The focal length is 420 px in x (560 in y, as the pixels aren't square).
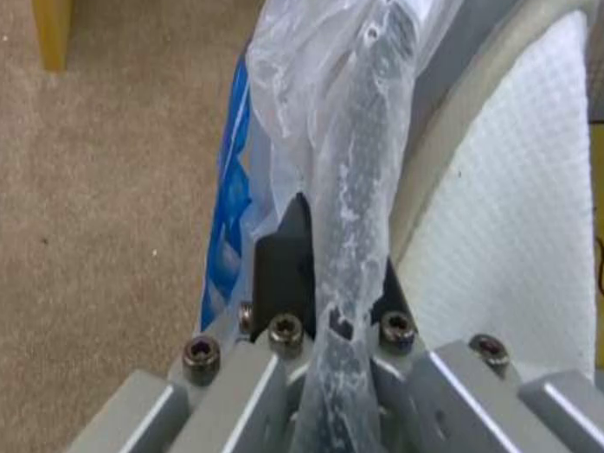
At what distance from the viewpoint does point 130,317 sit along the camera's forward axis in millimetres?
408

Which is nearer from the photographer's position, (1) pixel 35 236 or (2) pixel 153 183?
(1) pixel 35 236

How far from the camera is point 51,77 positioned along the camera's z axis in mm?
518

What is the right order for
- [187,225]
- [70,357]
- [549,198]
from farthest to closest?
1. [187,225]
2. [70,357]
3. [549,198]

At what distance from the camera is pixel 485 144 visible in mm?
146

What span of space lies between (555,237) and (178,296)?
357mm

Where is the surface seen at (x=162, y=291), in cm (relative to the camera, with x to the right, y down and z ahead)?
(-14.4, 5.0, 42.9)

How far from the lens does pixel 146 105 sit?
21.27 inches

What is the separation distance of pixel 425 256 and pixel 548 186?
0.04 metres

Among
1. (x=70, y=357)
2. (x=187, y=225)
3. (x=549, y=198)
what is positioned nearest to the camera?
(x=549, y=198)

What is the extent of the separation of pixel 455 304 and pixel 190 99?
48.2cm

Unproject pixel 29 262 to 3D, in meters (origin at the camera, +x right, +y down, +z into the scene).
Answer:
(-0.271, 0.027, 0.404)

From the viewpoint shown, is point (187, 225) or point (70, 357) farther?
point (187, 225)

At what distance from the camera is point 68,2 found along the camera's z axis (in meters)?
0.56

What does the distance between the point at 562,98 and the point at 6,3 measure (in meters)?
0.67

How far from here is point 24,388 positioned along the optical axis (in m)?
0.35

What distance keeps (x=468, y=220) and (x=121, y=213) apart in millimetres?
400

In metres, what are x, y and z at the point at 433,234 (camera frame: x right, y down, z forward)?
(0.046, 0.002, 0.152)

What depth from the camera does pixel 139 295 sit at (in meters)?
0.42

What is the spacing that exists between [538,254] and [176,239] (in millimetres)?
379

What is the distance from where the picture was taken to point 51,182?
0.45 meters

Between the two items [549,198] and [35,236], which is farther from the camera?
[35,236]

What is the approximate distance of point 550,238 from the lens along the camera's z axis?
0.15 meters
